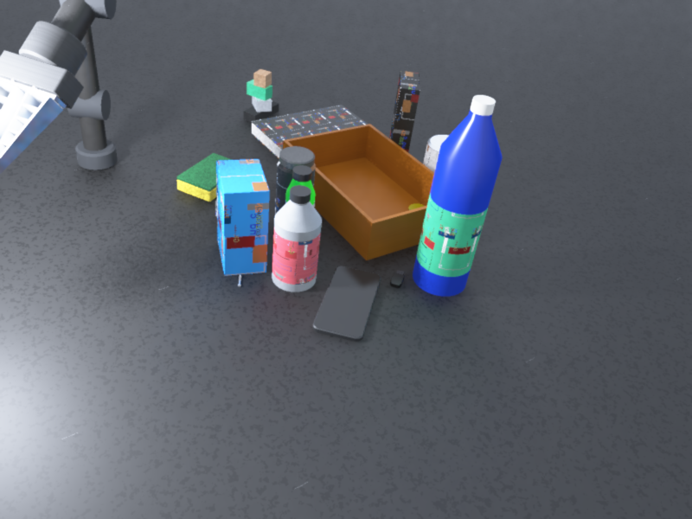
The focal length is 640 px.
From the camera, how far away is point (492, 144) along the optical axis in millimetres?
876

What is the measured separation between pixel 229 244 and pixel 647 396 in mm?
633

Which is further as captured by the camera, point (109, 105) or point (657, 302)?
point (109, 105)

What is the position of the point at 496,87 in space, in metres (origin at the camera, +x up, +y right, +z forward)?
(0.466, 0.407, 1.740)

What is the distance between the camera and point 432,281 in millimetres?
1002

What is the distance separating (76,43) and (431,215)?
1.753 feet

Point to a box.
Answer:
(242,216)

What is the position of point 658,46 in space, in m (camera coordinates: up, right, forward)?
(0.733, 1.075, 2.206)

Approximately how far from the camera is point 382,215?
46.19 inches

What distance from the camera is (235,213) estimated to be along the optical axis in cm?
93.0

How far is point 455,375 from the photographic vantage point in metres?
0.88

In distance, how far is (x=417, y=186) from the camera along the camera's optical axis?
1.22 meters

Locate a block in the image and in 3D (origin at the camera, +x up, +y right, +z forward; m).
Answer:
(261, 105), at (0.340, -0.186, 1.413)

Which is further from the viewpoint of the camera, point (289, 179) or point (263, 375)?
point (289, 179)

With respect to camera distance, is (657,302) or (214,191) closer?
(657,302)

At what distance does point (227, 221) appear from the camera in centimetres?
93.5

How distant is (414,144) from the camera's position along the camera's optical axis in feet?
4.66

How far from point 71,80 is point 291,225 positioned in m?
0.34

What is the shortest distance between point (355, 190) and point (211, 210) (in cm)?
27.9

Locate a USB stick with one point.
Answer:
(397, 278)
